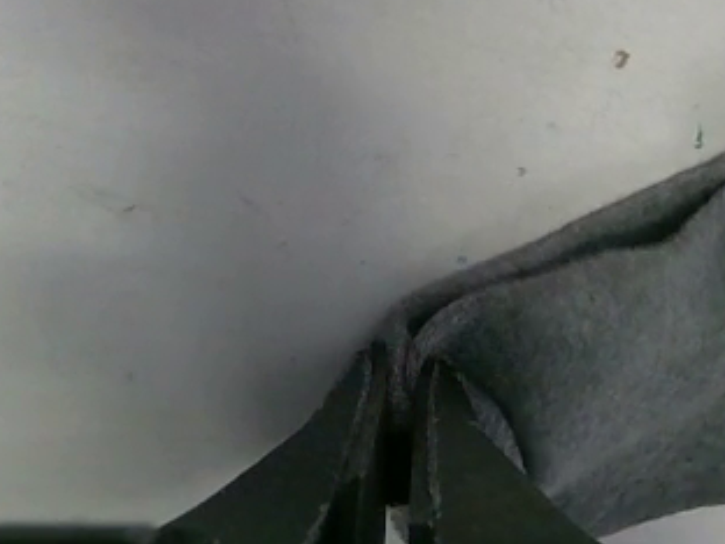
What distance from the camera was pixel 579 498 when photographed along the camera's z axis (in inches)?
7.59

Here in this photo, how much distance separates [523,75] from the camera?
133mm

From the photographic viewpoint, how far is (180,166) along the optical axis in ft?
0.398

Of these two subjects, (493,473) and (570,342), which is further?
(570,342)

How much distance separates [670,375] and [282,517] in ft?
0.386

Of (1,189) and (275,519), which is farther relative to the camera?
(1,189)

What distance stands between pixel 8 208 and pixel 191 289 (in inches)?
1.07

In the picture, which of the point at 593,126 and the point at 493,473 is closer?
the point at 493,473

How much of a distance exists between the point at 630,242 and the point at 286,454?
0.085 meters

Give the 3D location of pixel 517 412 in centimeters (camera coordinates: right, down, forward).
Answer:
(2.8, 2.6, 16.5)

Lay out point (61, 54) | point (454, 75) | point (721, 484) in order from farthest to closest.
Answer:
point (721, 484)
point (454, 75)
point (61, 54)

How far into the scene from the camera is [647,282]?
0.529 feet

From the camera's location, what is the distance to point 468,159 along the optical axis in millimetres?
138

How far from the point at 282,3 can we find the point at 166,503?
0.277ft

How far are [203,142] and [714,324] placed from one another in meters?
0.110

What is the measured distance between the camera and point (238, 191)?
12.7 cm

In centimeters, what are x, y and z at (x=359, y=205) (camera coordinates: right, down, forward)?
(0.0, -1.0, 13.5)

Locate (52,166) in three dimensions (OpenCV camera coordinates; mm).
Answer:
(-38, -13, 115)

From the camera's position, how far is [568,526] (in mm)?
81

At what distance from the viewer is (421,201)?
139mm

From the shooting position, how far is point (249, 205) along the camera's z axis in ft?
0.421

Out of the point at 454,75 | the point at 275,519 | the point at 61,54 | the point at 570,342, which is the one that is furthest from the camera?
the point at 570,342

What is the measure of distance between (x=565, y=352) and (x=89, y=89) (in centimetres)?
9.2
